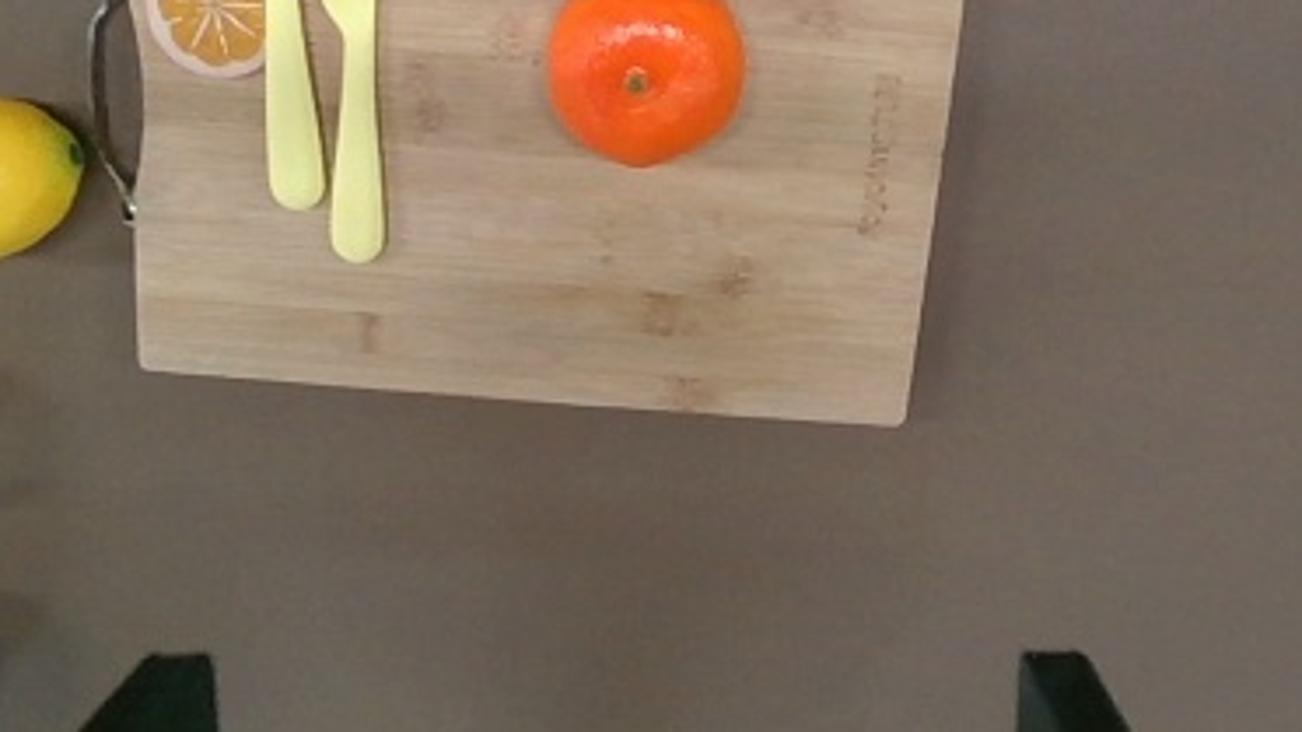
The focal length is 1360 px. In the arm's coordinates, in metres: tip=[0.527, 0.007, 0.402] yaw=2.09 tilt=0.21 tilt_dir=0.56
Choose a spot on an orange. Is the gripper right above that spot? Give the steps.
Orange: pixel (645, 47)
Spot straight below the gripper: (667, 65)
Gap right in the image ≈ -0.008 m
Gap up in the image ≈ 0.007 m
Image right, in the arm's axes = (cos(yaw), sin(yaw)) = (cos(2.09), sin(2.09)) = (-0.496, 0.868)
Image up, in the arm's axes = (-sin(yaw), cos(yaw)) = (-0.868, -0.496)
Move = gap right × image right + gap up × image up = -0.008 × (-0.496, 0.868) + 0.007 × (-0.868, -0.496) = (-0.002, -0.010) m
Goal = tip + move = (0.527, 0.007) + (-0.002, -0.010) = (0.525, -0.003) m
Length of the move = √((-0.002)² + (-0.010)²) = 0.010 m
Lined up (within 0.02 m)? 0.010 < 0.02, so yes
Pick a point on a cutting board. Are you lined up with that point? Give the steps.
Cutting board: pixel (740, 278)
Spot straight below the gripper: (667, 65)
Gap right in the image ≈ 0.026 m
Gap up in the image ≈ -0.105 m
Image right, in the arm's axes = (cos(yaw), sin(yaw)) = (cos(2.09), sin(2.09)) = (-0.496, 0.868)
Image up, in the arm's axes = (-sin(yaw), cos(yaw)) = (-0.868, -0.496)
Move = gap right × image right + gap up × image up = 0.026 × (-0.496, 0.868) + (-0.105) × (-0.868, -0.496) = (0.078, 0.075) m
Goal = tip + move = (0.527, 0.007) + (0.078, 0.075) = (0.605, 0.082) m
Length of the move = √(0.078² + 0.075²) = 0.108 m
Lined up (within 0.02 m)? 0.108 ≥ 0.02, so no
